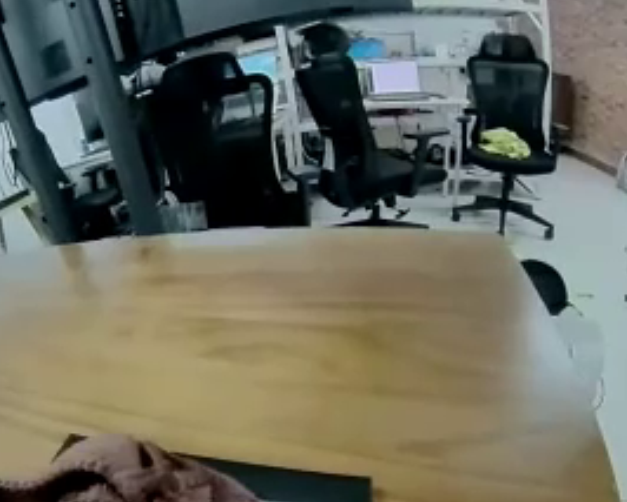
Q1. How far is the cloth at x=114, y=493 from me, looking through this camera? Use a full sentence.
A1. The range from the camera to the cloth at x=114, y=493 is 0.071 metres.

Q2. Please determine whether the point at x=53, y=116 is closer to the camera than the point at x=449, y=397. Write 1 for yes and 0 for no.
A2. 0

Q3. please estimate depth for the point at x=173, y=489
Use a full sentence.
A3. In this image, the depth of the point at x=173, y=489 is roughly 0.079 metres.

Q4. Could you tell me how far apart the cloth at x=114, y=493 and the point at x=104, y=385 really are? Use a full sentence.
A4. distance from the cloth at x=114, y=493 to the point at x=104, y=385 is roughly 0.144 metres

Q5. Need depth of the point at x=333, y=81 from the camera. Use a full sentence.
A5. The distance from the camera to the point at x=333, y=81 is 1.653 metres.

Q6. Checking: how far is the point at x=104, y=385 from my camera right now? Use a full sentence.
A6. The scene depth at the point at x=104, y=385 is 0.189 metres.

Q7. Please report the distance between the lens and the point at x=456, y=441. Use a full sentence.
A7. By my estimate, the point at x=456, y=441 is 0.163 metres from the camera.

